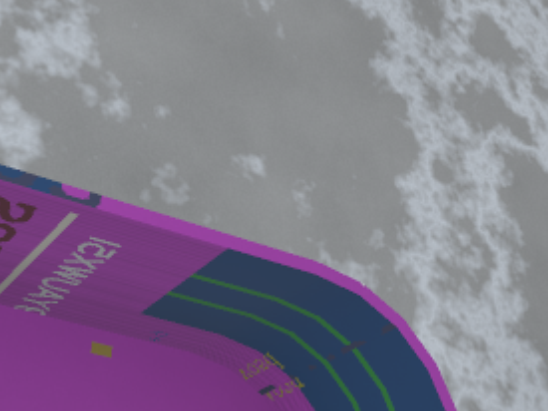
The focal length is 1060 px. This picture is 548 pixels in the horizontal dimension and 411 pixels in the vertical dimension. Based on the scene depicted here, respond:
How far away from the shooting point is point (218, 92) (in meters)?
0.289

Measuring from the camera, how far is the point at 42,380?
22.3cm

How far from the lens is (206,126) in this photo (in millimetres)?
282

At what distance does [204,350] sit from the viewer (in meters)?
0.244
